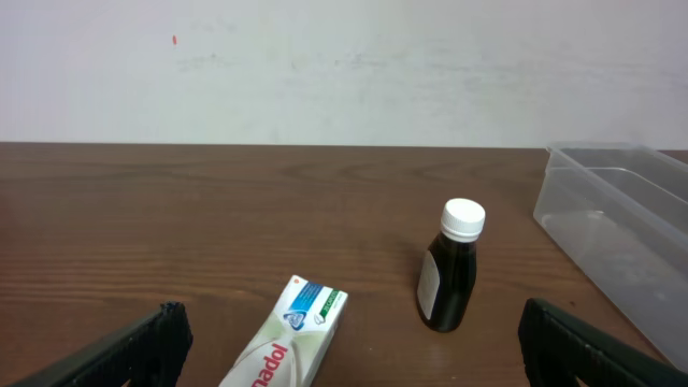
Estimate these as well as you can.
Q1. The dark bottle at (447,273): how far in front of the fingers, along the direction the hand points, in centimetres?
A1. 14.2

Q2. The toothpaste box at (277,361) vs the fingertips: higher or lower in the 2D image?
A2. lower

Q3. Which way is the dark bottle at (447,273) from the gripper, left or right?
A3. right

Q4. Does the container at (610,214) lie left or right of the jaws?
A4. right

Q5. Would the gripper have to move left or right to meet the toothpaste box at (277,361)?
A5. left

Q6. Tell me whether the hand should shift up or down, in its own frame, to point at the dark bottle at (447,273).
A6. down

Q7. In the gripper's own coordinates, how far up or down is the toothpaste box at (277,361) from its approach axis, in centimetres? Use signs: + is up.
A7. -13.1

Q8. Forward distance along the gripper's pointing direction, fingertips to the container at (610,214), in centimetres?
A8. 21.1

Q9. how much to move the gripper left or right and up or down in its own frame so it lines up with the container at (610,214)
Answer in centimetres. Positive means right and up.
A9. [24.5, -8.7]

